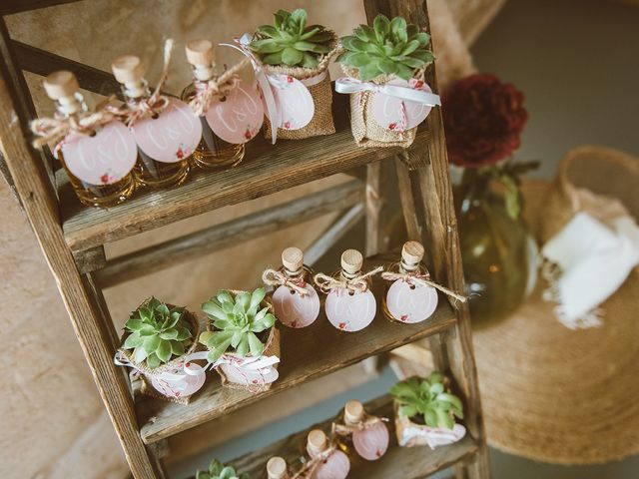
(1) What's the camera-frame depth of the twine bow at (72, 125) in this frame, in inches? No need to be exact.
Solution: 32 inches
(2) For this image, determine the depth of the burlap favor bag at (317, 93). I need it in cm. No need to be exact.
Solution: 91 centimeters
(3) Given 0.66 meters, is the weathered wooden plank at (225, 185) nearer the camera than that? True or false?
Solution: false
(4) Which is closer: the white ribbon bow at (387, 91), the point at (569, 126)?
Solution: the white ribbon bow at (387, 91)
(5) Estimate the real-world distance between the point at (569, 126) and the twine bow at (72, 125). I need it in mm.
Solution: 1306 millimeters
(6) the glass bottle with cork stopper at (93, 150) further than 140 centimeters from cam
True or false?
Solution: false
